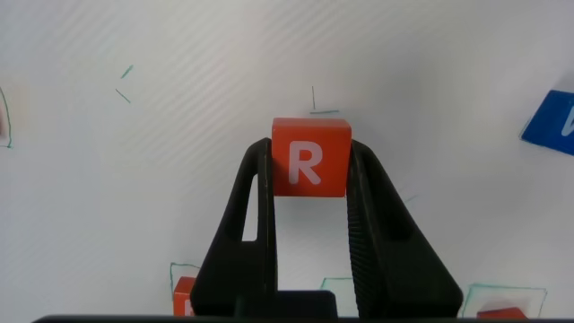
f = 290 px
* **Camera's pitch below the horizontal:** 69 degrees
